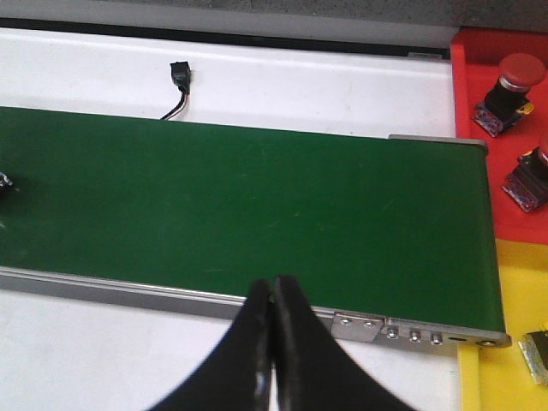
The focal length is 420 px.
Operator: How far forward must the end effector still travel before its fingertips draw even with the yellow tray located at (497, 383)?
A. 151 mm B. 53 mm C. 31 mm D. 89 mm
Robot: A
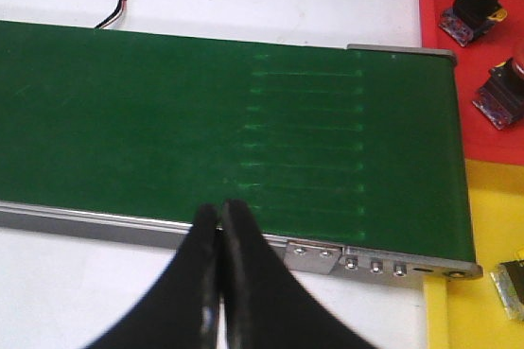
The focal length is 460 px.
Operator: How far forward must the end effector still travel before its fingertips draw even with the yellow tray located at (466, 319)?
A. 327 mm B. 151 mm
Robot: B
